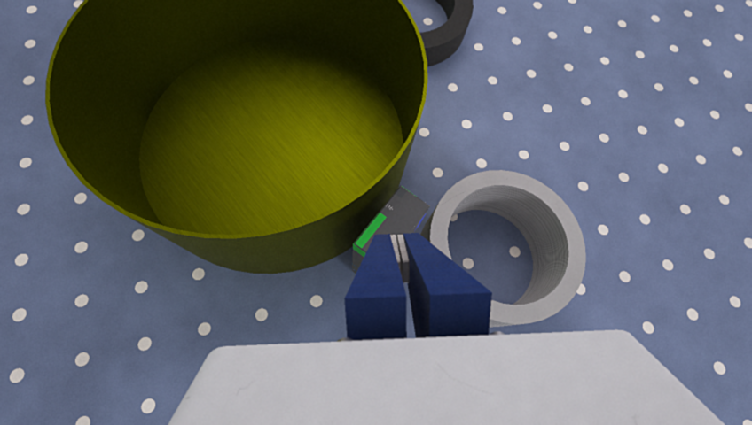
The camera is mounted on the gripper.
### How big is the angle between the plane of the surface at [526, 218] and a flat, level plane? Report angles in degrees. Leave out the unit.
90

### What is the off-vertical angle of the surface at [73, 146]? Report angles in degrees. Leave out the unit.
0

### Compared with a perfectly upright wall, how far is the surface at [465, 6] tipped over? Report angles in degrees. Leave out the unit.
90

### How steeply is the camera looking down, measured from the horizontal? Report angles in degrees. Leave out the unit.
70

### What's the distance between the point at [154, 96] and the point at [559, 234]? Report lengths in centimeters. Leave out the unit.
30.9

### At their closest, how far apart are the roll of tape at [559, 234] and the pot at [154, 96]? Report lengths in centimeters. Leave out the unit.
3.0

